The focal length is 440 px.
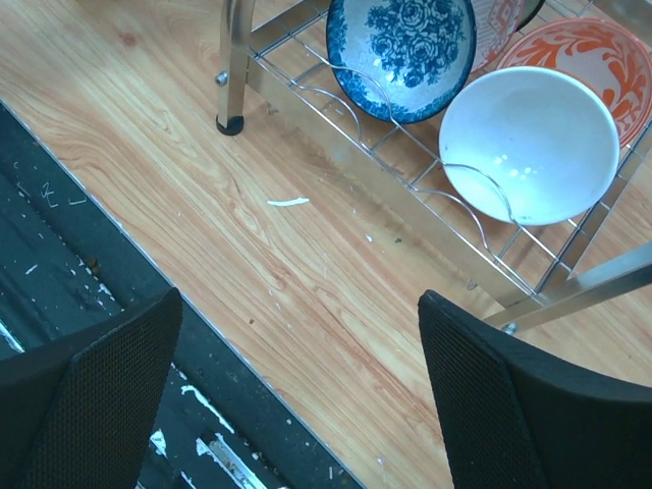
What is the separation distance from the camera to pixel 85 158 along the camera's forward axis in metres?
0.332

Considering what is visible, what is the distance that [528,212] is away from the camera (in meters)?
0.331

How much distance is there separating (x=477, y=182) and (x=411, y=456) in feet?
0.682

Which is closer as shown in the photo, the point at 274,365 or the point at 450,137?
the point at 274,365

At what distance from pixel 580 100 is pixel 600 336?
0.692 feet

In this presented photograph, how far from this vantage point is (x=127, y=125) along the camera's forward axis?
350 mm

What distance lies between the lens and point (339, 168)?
378mm

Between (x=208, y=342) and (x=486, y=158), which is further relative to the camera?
(x=486, y=158)

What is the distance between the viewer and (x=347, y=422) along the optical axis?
0.302 m

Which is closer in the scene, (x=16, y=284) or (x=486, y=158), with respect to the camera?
(x=16, y=284)

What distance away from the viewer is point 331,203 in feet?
1.193

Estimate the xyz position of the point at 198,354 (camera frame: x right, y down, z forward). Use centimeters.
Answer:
(-8.8, 7.5, 30.0)

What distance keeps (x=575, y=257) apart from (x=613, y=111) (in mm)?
134

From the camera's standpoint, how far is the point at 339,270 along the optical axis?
13.49 inches

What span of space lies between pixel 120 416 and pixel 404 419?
0.812 feet

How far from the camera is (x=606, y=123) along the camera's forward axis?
261 mm

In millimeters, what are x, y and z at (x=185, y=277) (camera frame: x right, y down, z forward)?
(-101, 24, 315)

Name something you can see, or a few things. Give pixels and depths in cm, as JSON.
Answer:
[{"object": "orange-white bowl", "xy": [623, 73], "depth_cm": 32.6}, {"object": "blue-white bowl", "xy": [400, 46], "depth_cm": 36.0}]
